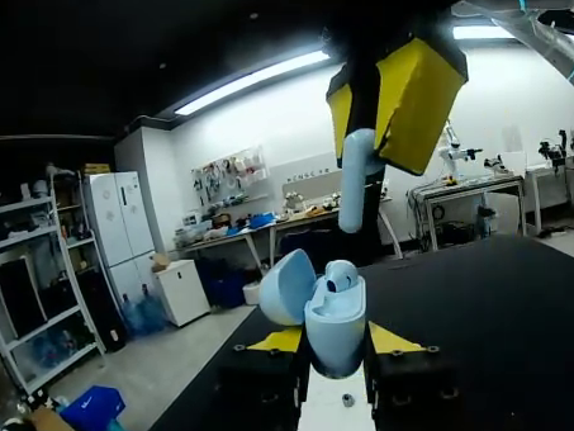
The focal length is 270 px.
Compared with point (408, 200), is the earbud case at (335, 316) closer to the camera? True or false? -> True.
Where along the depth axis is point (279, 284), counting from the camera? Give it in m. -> Approx. 0.097m.
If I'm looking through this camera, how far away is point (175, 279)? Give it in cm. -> Approx. 253.0cm.
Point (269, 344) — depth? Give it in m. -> Approx. 0.090m.
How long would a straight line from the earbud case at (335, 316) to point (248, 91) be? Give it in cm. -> Approx. 370.4cm.
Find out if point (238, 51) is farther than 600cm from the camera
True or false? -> False.
